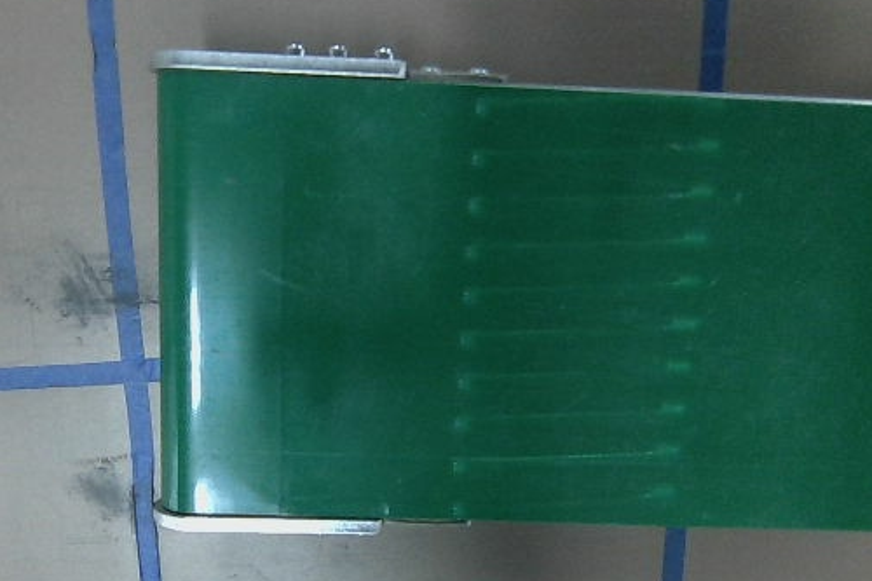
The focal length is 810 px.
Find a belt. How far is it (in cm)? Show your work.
Position in the image: (524, 288)
Edge pixels: (521, 86), (521, 520)
Apparent span = 520 − 86 = 434 px
Physical span ≈ 14.9 cm
Depth = focal length × physical span / apparent span = 810 × 14.9 / 434 = 27.8 cm
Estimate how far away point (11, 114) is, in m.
0.33
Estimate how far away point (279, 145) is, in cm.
26.3
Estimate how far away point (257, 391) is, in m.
0.28
